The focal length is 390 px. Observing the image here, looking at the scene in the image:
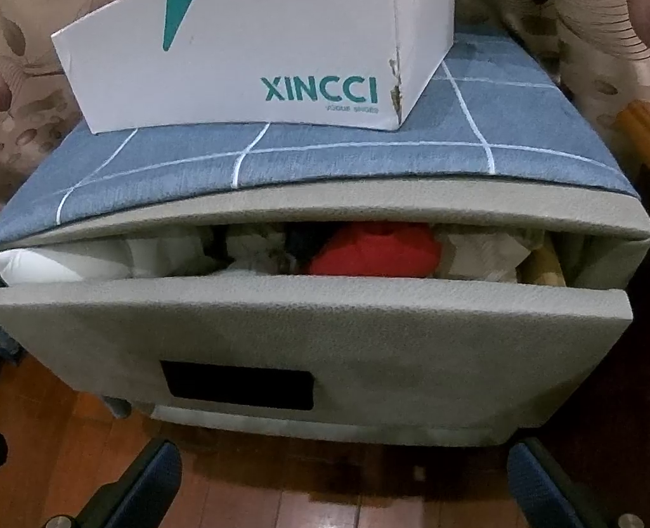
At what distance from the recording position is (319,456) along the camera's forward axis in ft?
1.746

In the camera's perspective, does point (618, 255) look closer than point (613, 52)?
Yes

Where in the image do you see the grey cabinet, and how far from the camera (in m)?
(611, 231), 0.159 m

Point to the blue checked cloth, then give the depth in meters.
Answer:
[506,133], 0.208 meters

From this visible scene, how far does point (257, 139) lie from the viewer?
0.226 m

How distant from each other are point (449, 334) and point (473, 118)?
0.143 meters

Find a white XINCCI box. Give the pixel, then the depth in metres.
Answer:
[252,63], 0.213 metres

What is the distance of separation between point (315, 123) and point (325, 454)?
0.478 metres

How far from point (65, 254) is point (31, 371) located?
757 mm

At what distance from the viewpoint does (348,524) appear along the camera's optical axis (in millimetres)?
456

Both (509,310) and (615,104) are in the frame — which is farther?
(615,104)

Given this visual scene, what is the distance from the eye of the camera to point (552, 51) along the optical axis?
0.381 meters

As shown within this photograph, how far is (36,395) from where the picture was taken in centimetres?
67.5

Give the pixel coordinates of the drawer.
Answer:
(309, 342)

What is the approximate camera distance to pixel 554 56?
38.5 cm

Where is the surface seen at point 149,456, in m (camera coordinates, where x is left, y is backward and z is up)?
(0.047, -0.085, -0.048)

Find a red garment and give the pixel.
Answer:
(376, 257)

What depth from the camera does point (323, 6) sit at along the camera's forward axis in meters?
0.172

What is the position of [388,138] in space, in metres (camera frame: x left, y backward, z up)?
(-0.034, -0.209, 0.071)

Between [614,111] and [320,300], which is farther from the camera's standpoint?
[614,111]

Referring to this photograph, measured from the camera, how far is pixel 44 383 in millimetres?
692

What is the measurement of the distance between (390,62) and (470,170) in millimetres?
71
